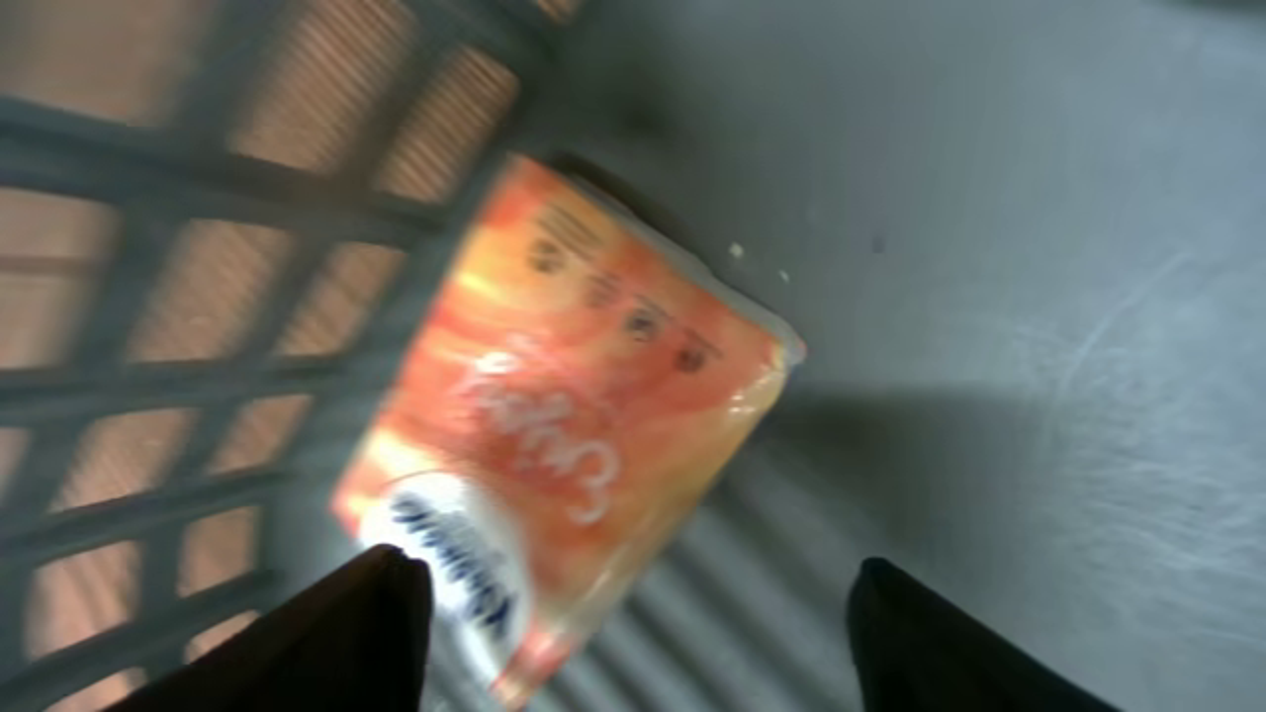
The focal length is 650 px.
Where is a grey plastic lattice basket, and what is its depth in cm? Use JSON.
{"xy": [179, 178], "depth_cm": 7.6}
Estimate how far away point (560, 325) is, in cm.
9.5
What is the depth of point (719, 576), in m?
0.120
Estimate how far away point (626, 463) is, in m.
0.094
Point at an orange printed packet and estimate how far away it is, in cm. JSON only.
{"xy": [574, 428], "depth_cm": 9.7}
